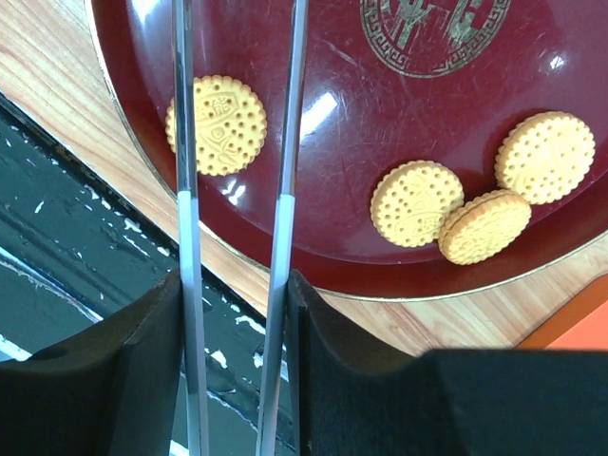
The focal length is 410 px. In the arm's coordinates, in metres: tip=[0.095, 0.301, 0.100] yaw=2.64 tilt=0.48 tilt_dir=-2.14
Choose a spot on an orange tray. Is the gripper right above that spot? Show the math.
Orange tray: pixel (607, 320)
Where the gripper would land: (237, 205)
Gap right in the image: about 0.239 m
Gap up in the image: about -0.083 m
Image right, in the arm's axes = (cos(yaw), sin(yaw)) = (cos(2.64), sin(2.64)) = (-0.877, 0.481)
Image up, in the arm's axes = (-sin(yaw), cos(yaw)) = (-0.481, -0.877)
Move = gap right * image right + gap up * image up = 0.239 * (-0.877, 0.481) + (-0.083) * (-0.481, -0.877) = (-0.170, 0.188) m
Goal = tip + move = (0.095, 0.301) + (-0.170, 0.188) = (-0.075, 0.489) m
Distance to move = sqrt((-0.170)^2 + 0.188^2) = 0.253 m
Lined up (within 0.02 m)? 0.253 >= 0.02, so no
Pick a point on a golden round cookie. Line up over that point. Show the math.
Golden round cookie: pixel (230, 111)
Where the gripper would land: (237, 205)
Gap right in the image: about -0.003 m
Gap up in the image: about 0.051 m
Image right, in the arm's axes = (cos(yaw), sin(yaw)) = (cos(2.64), sin(2.64)) = (-0.877, 0.481)
Image up, in the arm's axes = (-sin(yaw), cos(yaw)) = (-0.481, -0.877)
Move = gap right * image right + gap up * image up = -0.003 * (-0.877, 0.481) + 0.051 * (-0.481, -0.877) = (-0.022, -0.046) m
Goal = tip + move = (0.095, 0.301) + (-0.022, -0.046) = (0.073, 0.255) m
Distance to move = sqrt((-0.022)^2 + (-0.046)^2) = 0.051 m
Lined up before moving (within 0.02 m)? 0.051 >= 0.02, so no
